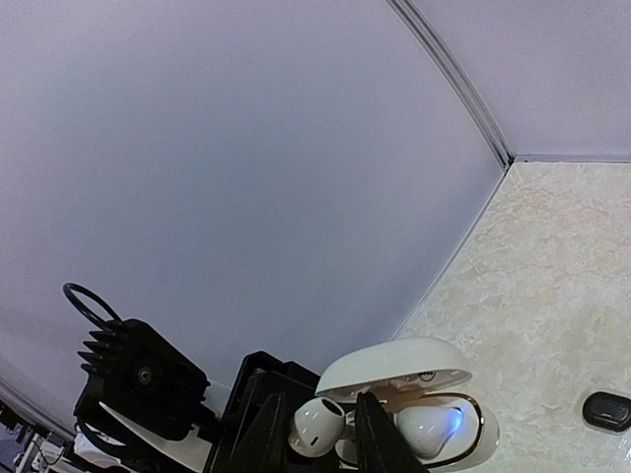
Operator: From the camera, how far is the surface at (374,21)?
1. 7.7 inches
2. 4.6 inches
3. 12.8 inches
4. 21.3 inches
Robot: 4. 21.3 inches
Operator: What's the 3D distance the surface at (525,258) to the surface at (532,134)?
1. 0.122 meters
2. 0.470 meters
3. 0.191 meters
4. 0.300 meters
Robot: 4. 0.300 meters
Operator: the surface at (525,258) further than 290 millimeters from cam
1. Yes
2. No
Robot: 1. Yes
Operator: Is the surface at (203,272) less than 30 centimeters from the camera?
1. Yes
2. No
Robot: 2. No
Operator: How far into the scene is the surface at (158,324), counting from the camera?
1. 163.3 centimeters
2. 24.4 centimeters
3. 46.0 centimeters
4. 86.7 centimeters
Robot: 3. 46.0 centimeters
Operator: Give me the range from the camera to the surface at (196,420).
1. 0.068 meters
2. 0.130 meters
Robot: 2. 0.130 meters
